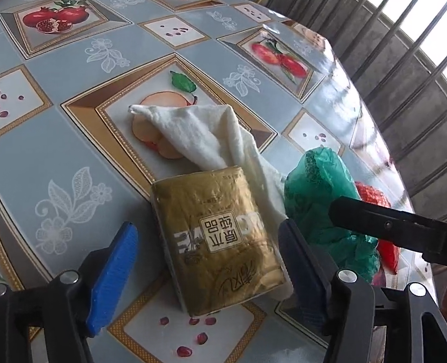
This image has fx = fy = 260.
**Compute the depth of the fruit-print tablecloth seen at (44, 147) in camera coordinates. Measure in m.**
0.140 meters.

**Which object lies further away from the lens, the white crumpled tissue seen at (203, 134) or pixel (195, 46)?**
Pixel (195, 46).

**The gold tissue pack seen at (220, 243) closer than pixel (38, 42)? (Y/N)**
Y.

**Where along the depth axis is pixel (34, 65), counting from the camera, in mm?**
165 millimeters.

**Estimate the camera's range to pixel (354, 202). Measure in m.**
0.139 meters.

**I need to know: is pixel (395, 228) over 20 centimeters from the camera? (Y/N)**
N.

